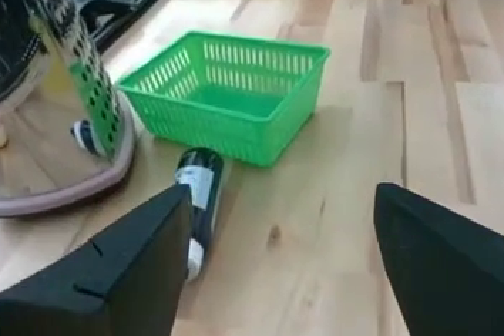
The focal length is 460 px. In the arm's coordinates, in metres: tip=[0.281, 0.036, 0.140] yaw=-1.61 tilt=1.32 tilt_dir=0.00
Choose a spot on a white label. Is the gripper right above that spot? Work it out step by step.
White label: pixel (191, 174)
Spot straight below the gripper: below the picture
Gap right in the picture ~ -0.066 m
Gap up in the picture ~ 0.162 m
Picture right, in the arm's axes = (cos(yaw), sin(yaw)) = (cos(-1.61), sin(-1.61)) = (-0.039, -0.999)
Picture up, in the arm's axes = (-sin(yaw), cos(yaw)) = (0.999, -0.039)
Move = gap right * picture right + gap up * picture up = -0.066 * (-0.039, -0.999) + 0.162 * (0.999, -0.039) = (0.164, 0.060) m
Target = tip + move = (0.281, 0.036) + (0.164, 0.060) = (0.445, 0.096) m
Length of the move = sqrt(0.164**2 + 0.060**2) = 0.175 m
Lined up (within 0.02 m)? 0.175 >= 0.02, so no
